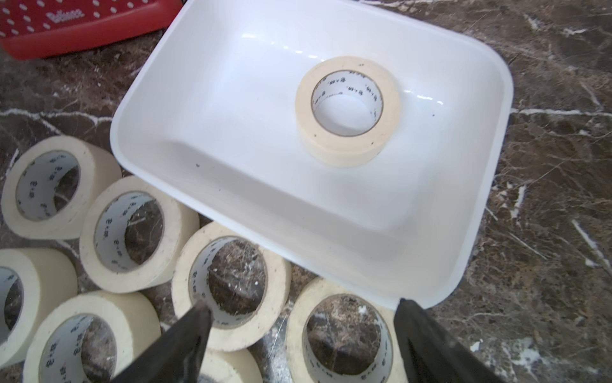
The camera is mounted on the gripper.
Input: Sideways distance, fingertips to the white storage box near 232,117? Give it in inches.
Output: 4in left, approximately.
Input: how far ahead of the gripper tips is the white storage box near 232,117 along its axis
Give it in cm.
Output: That'd be 24cm.
